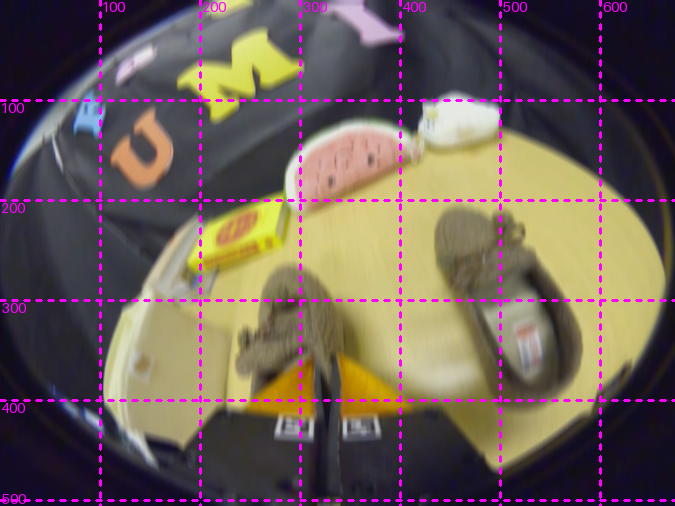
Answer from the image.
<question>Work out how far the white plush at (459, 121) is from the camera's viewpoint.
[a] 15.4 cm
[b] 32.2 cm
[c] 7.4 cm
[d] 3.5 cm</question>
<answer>b</answer>
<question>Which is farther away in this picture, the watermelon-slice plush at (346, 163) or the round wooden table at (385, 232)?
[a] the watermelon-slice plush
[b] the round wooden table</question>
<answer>a</answer>
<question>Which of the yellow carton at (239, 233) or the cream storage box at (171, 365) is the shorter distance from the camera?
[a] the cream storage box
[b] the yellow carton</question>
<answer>a</answer>
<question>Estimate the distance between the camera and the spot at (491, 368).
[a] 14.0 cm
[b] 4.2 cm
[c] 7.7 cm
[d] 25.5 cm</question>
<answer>a</answer>
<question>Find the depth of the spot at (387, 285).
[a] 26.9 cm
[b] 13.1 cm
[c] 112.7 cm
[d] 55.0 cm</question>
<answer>a</answer>
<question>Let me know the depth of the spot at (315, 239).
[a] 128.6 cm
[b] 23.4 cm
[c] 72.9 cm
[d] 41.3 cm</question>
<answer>d</answer>
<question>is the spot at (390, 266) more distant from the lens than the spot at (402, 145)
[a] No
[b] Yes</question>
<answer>a</answer>
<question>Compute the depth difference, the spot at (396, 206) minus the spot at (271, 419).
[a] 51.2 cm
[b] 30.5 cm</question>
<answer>b</answer>
